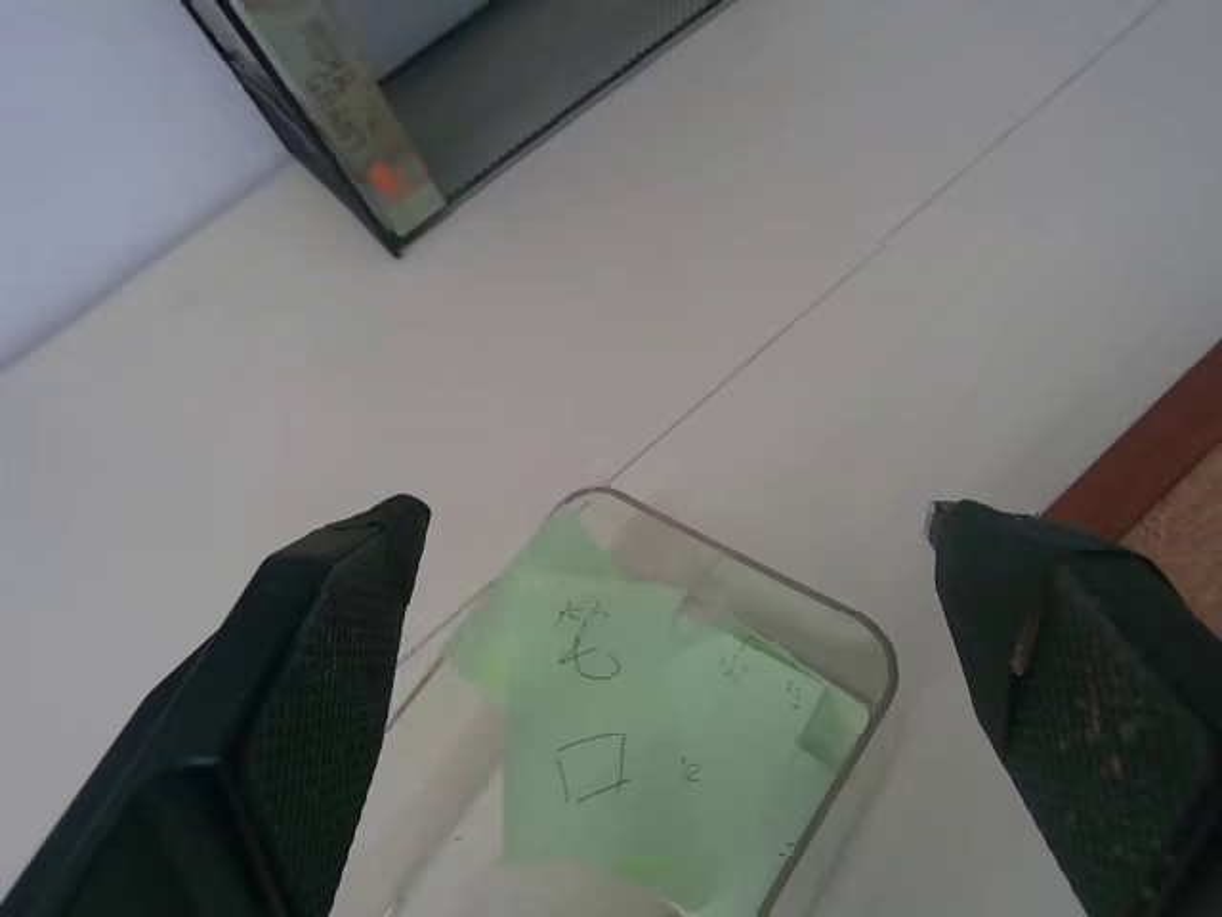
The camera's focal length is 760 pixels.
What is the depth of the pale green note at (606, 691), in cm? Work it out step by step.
True size ≈ 7.6 cm
Endpoints: (605, 580), (610, 870)
Size in pixels = √((610 − 605)² + (870 − 580)²) = 290 px
Depth = focal length × true size ÷ size in pixels = 760 × 7.6 ÷ 290 = 19.9 cm
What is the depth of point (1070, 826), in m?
0.071
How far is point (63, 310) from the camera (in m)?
0.510
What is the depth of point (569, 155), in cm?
41.2
